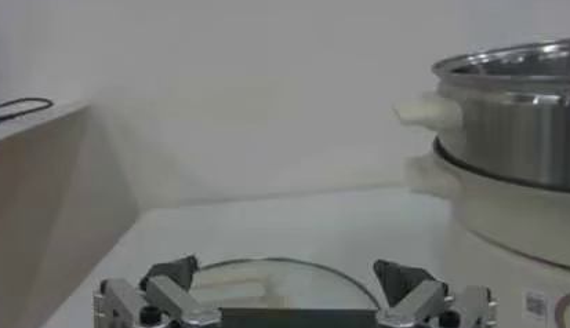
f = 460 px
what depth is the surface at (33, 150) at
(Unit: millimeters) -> Approximately 791mm.
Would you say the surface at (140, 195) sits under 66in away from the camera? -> yep
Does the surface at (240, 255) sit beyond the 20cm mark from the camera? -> yep
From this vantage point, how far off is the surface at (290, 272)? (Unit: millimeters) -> About 530mm from the camera.
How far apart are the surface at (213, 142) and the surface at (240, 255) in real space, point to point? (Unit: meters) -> That's roughly 0.237m.
